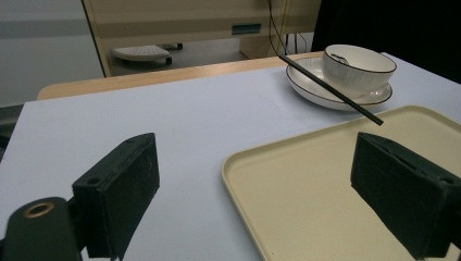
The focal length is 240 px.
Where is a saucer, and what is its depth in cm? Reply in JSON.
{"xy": [328, 100], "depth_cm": 35.5}
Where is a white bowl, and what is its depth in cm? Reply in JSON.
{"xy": [358, 76], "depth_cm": 35.8}
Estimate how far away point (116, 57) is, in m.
1.869
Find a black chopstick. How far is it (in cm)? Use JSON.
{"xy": [287, 60], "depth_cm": 44.7}
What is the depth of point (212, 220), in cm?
22.5
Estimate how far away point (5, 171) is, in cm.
25.4
